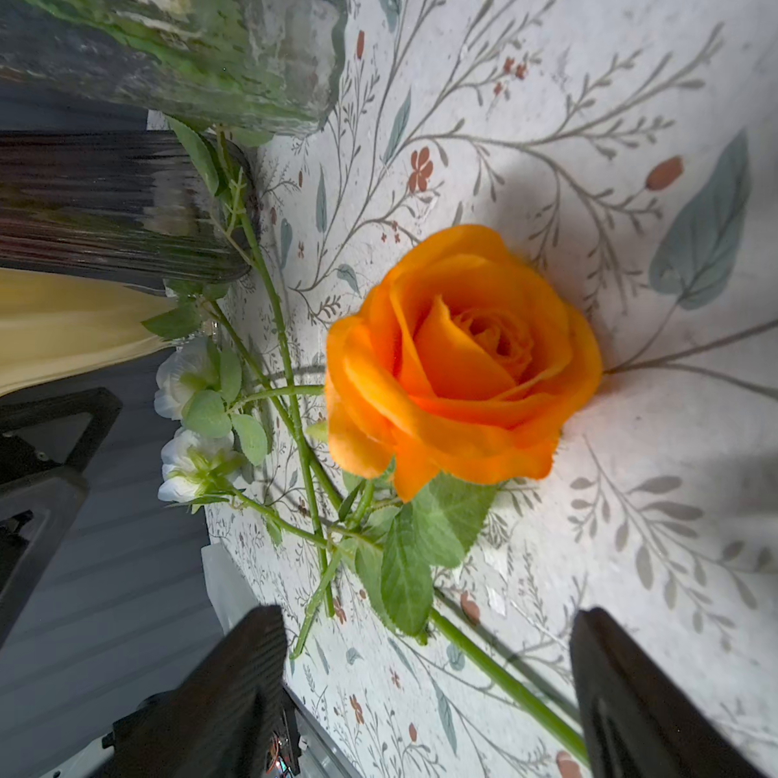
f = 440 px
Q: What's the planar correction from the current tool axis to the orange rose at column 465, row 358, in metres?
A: You'd move 0.007m right and 0.046m up.
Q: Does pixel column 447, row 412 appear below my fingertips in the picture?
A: No.
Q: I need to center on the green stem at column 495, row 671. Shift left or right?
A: Confirmed: right.
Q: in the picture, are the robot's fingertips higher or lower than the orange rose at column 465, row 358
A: The robot's fingertips are lower in the picture.
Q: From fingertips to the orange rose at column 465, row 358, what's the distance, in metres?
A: I'd put it at 0.057m.
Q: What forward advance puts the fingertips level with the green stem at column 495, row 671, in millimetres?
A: 39mm or so.
